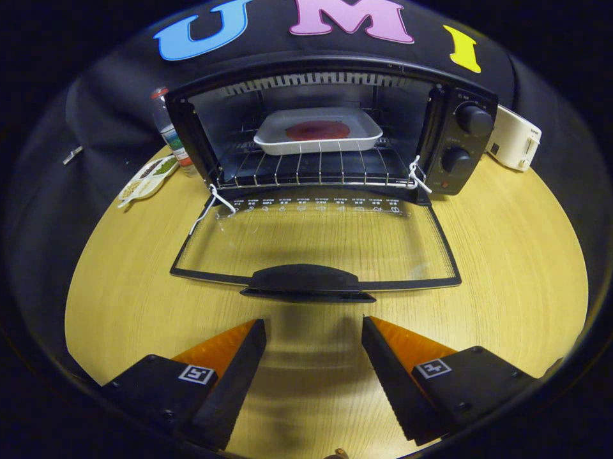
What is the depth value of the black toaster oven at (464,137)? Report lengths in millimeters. The black toaster oven at (464,137) sits about 152 mm away.
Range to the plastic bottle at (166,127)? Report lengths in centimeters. Roughly 23.5 cm.
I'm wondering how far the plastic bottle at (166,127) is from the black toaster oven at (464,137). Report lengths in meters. About 0.399 m.
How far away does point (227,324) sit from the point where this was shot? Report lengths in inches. Roughly 7.0 in.
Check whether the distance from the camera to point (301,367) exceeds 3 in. yes
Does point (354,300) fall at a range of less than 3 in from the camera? no
